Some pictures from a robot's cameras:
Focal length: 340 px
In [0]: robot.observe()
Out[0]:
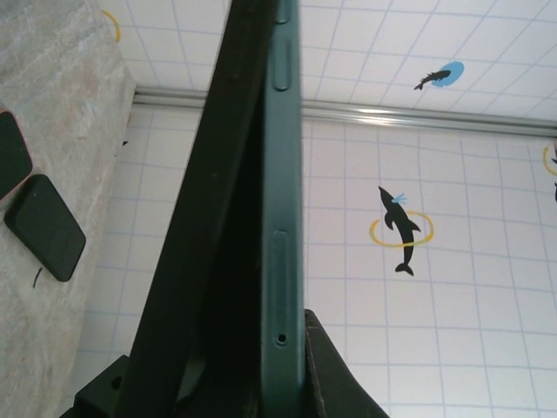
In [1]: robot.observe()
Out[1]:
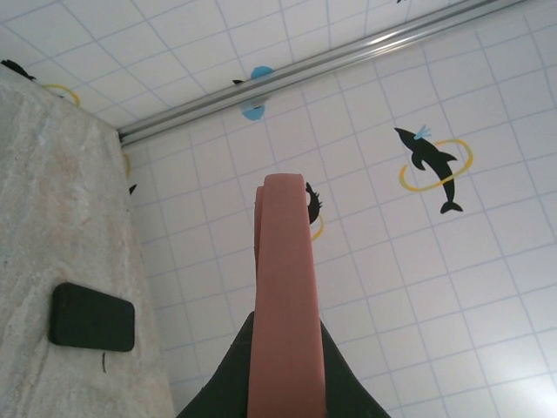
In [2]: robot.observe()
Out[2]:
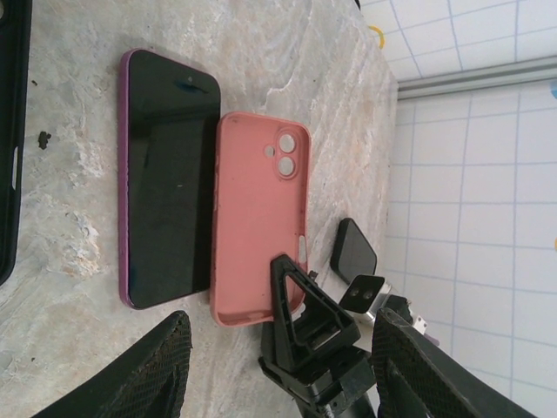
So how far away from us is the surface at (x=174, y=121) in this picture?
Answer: Relative to the camera, the surface at (x=174, y=121) sits at a depth of 8.1 inches.
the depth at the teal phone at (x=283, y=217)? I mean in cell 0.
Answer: The camera is separated from the teal phone at (x=283, y=217) by 2.7 inches.
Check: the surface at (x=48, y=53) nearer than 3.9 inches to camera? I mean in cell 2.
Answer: Nope.
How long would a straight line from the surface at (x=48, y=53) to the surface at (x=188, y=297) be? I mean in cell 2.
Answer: The surface at (x=48, y=53) and the surface at (x=188, y=297) are 6.3 inches apart.
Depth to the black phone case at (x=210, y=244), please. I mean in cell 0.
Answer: Looking through the camera, the black phone case at (x=210, y=244) is about 2.5 inches away.
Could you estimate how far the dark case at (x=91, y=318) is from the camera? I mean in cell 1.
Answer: The estimated depth of the dark case at (x=91, y=318) from the camera is 17.4 inches.
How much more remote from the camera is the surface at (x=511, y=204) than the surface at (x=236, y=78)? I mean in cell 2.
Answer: The distance from the camera to the surface at (x=511, y=204) minus the distance to the surface at (x=236, y=78) comes out to 12.3 inches.
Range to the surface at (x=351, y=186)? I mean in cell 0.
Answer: The estimated depth of the surface at (x=351, y=186) from the camera is 28.2 inches.
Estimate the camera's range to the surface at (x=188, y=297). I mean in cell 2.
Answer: In camera coordinates, the surface at (x=188, y=297) has a depth of 9.2 inches.
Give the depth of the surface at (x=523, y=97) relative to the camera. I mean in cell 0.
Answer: From the lens, the surface at (x=523, y=97) is about 27.7 inches away.
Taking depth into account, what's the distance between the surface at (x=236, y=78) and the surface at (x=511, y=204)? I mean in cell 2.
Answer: Between the surface at (x=236, y=78) and the surface at (x=511, y=204), the distance is 21.3 inches.
